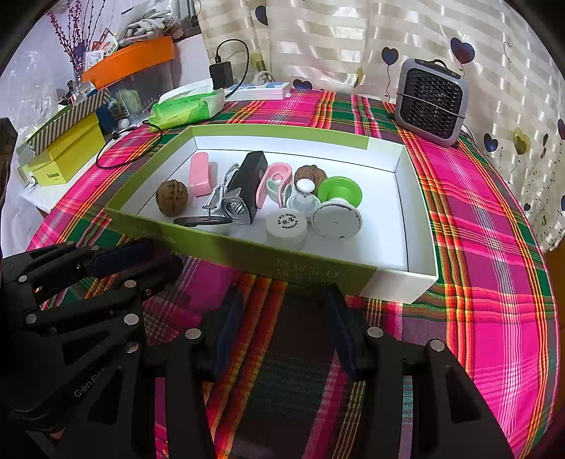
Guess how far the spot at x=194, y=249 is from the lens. 13.7 cm
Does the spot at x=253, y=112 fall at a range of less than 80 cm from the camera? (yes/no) yes
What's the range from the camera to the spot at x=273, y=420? 8.3 cm
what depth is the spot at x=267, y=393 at 9.3 cm
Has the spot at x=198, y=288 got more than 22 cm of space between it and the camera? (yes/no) no
